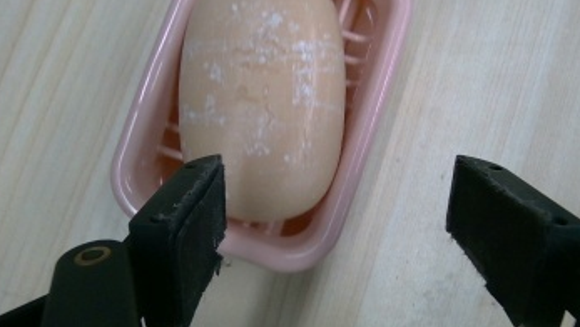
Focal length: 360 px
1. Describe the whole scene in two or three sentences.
A smooth, peach-coloured bar that looks like soap, with white flecks on top, sits in a pink slatted dish. The dish rests on a pale surface with a wood grain. Two dark gripper fingers reach in from the lower left and the right, and neither appears to be holding anything.
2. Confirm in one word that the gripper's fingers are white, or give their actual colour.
Black
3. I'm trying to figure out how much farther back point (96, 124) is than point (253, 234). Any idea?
1.3 inches.
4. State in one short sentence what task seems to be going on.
The gripper seems to be reaching for a bar of soap or the dish it sits in.
